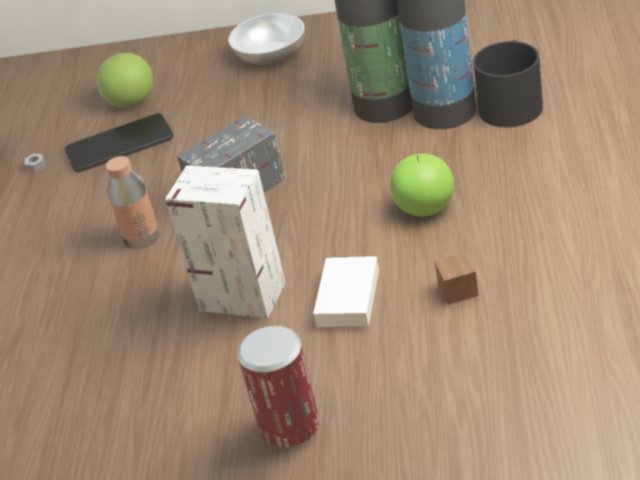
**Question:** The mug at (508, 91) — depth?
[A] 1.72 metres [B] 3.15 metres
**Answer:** [A]

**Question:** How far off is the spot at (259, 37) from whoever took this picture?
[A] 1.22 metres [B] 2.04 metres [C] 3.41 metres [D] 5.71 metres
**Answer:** [B]

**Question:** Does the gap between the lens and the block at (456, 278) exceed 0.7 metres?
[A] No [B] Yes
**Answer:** [B]

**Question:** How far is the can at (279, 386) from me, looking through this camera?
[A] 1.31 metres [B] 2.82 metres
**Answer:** [A]

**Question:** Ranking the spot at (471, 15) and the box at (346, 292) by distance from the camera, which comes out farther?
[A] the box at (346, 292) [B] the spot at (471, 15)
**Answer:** [B]

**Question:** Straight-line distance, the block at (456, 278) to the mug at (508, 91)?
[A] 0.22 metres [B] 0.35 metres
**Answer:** [B]

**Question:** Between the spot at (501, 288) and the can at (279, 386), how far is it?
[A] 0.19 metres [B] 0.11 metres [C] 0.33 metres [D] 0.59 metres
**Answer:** [C]

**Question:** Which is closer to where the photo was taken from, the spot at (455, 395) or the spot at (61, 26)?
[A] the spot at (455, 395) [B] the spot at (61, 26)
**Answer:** [A]

